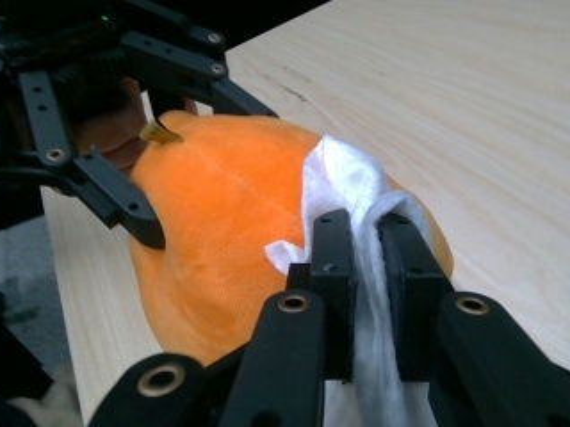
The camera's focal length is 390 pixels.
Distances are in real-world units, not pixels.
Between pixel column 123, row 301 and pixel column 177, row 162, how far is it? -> roughly 0.182 m
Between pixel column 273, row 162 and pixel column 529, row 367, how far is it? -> roughly 0.090 m
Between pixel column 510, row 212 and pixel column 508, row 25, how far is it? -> roughly 0.269 m
